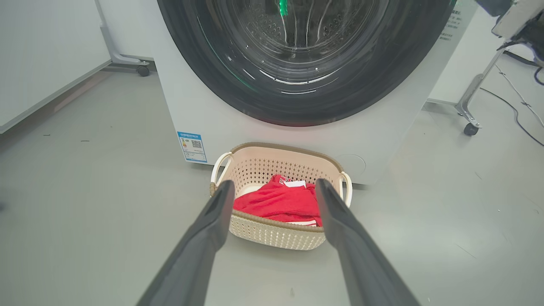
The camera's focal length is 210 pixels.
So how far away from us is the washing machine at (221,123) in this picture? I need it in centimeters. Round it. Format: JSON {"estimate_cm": 52}
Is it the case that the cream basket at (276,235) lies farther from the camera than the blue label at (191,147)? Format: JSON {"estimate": false}
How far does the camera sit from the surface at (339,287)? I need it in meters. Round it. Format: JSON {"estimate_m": 0.45}
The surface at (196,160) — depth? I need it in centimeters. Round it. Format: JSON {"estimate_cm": 61}
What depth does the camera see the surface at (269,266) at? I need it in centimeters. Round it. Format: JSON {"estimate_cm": 44}
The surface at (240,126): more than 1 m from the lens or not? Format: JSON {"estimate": false}
